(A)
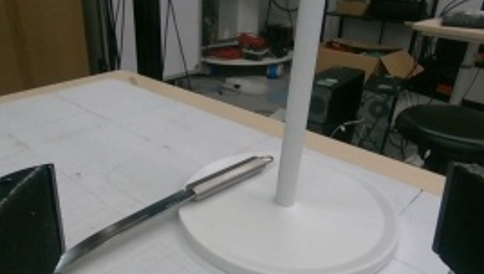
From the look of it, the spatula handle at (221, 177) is 39.5 cm from the camera.
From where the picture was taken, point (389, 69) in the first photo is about 257.4 cm away.
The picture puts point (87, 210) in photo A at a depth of 36.7 cm.
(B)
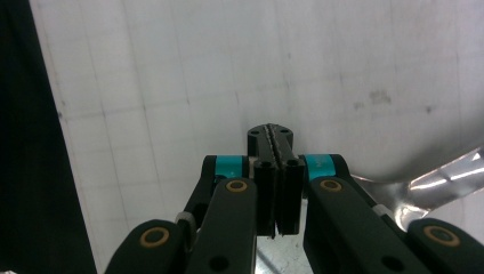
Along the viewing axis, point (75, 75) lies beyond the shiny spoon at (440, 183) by 2.8 cm.
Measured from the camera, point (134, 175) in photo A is 43.0 cm away.
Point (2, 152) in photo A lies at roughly 46.7 cm from the camera.
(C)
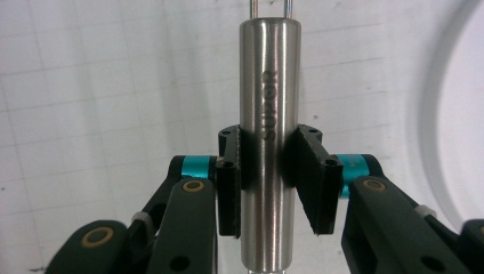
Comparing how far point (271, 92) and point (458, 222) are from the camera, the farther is point (458, 222).
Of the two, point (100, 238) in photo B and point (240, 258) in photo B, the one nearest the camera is point (240, 258) in photo B.
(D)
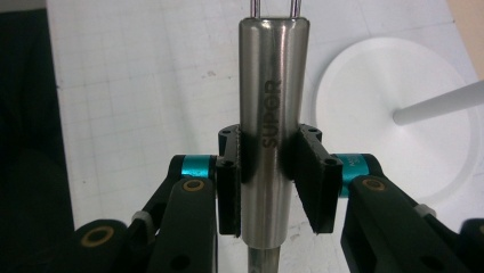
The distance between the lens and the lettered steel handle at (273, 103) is 8.5 cm.
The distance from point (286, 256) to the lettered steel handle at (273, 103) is 21.8 cm.
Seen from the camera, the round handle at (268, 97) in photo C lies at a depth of 8.6 cm.
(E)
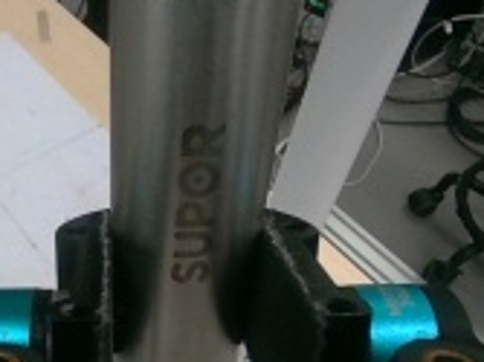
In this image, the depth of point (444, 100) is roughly 179.4 cm.
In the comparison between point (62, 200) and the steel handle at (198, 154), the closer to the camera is the steel handle at (198, 154).
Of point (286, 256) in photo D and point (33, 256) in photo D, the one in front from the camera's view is point (286, 256) in photo D.
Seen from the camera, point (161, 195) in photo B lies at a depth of 13.0 cm.
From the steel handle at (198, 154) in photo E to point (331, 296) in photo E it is 2.5 cm.
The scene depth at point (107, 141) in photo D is 25.4 cm.
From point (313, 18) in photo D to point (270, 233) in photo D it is 28.7 cm.
